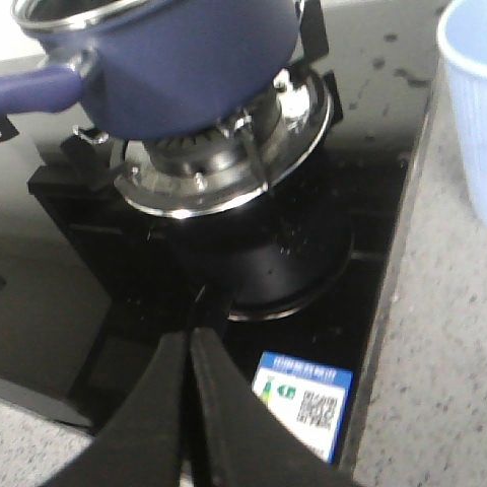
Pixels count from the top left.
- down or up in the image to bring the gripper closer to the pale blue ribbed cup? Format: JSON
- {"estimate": "up"}
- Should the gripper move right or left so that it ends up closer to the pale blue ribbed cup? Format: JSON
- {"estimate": "right"}
